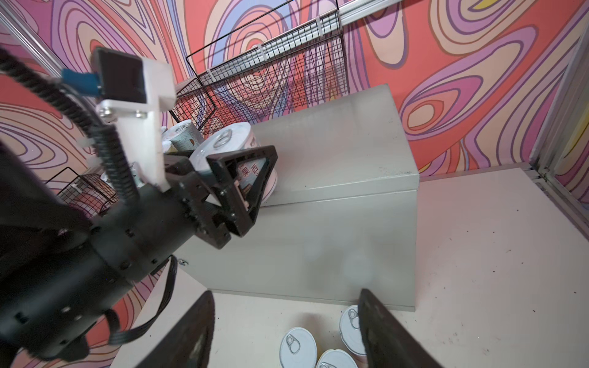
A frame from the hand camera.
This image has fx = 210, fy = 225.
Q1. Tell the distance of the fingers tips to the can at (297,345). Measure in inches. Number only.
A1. 15.1

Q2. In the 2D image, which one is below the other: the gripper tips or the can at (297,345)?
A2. the can at (297,345)

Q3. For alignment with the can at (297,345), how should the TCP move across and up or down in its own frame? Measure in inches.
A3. 1.3 to the right, 13.7 down

